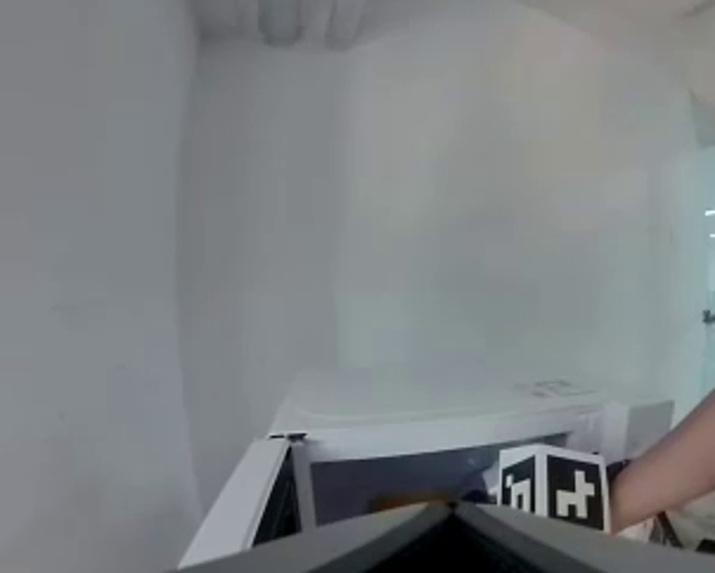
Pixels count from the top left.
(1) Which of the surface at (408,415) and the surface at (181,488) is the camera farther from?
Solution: The surface at (181,488).
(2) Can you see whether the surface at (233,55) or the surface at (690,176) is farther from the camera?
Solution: The surface at (690,176).
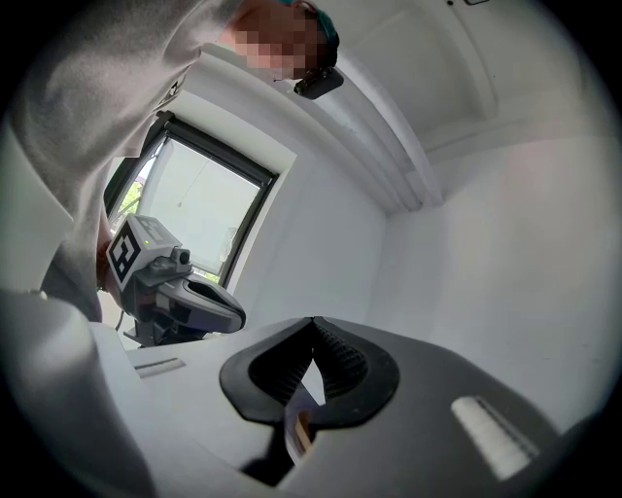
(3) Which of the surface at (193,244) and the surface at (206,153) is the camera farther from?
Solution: The surface at (193,244).
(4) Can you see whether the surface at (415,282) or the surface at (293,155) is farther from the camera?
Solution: The surface at (415,282).
